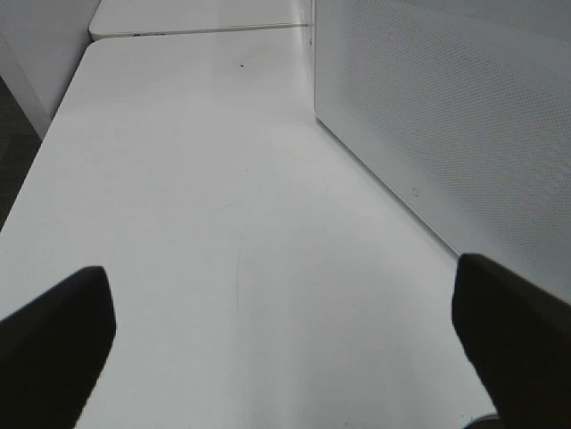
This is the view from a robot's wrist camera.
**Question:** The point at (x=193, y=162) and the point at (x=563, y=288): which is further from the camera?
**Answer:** The point at (x=193, y=162).

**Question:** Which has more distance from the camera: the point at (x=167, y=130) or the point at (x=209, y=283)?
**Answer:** The point at (x=167, y=130).

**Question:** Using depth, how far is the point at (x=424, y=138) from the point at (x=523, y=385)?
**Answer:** 30.8 cm.

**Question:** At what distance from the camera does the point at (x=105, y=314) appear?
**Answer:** 11.7 cm.

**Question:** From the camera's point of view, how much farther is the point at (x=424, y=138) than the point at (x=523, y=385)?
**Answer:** 28.6 cm.

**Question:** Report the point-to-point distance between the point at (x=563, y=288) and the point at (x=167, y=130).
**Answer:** 44.7 cm.

